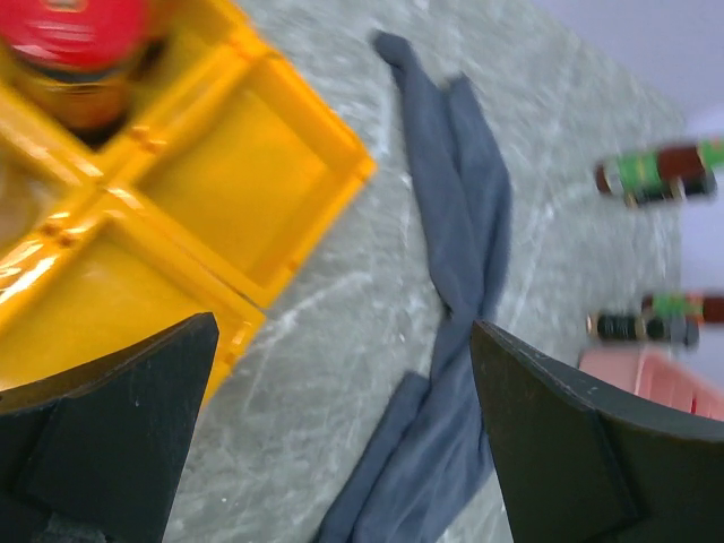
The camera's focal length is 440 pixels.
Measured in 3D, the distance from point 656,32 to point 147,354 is 77.7 cm.
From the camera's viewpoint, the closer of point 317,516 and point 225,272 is point 225,272.
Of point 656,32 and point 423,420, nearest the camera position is point 423,420.
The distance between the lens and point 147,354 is 10.4 cm.
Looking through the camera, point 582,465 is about 7.4 cm away.
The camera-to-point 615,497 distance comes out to 6.5 cm.
